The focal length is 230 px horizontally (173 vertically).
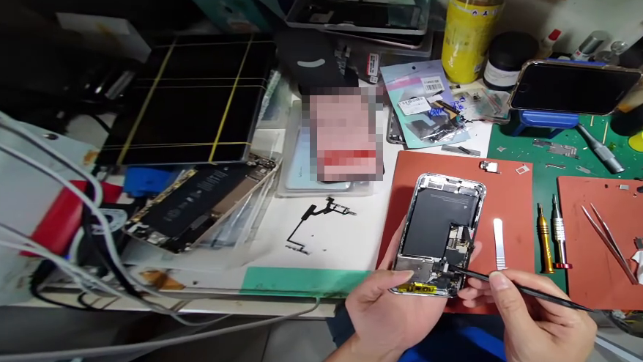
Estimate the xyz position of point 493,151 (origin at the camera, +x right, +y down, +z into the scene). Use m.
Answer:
(0.225, -0.060, 0.270)

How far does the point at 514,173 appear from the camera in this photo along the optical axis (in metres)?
0.243

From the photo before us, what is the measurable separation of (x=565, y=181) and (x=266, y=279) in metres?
0.410

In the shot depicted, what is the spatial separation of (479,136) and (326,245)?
28.4cm

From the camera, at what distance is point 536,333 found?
116 mm

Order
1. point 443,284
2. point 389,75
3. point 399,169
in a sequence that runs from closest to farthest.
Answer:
point 443,284 → point 399,169 → point 389,75

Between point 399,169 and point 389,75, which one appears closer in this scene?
point 399,169

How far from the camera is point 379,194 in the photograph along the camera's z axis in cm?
30.6

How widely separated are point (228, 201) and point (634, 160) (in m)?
0.549

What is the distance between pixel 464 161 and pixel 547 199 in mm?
133

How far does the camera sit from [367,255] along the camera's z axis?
0.929 ft

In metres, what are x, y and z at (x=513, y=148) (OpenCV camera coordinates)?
(0.255, -0.067, 0.261)

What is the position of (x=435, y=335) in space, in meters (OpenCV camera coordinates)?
(0.176, 0.356, 0.350)

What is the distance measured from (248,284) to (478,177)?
31.9cm

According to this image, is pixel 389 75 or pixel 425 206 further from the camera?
pixel 389 75

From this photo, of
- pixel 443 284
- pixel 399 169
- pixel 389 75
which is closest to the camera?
pixel 443 284

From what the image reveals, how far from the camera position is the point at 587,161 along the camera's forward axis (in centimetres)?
21.4

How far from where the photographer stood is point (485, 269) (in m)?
0.216

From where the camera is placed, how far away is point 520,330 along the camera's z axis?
4.79 inches

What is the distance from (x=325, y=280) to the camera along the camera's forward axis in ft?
0.961

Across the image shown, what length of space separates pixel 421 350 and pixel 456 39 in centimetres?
60.5

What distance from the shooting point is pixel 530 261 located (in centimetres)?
20.1
